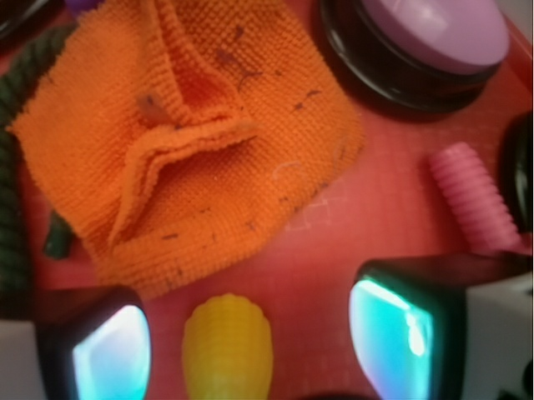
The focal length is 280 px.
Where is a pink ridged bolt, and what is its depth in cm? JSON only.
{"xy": [471, 195], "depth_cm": 9.8}
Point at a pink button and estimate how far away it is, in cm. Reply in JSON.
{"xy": [434, 33], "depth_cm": 8.6}
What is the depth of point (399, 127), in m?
0.119
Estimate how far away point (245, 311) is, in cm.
9.2
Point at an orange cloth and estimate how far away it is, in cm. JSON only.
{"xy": [192, 142], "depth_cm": 7.0}
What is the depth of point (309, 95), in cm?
8.7
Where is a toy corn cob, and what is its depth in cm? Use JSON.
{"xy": [227, 347], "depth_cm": 8.1}
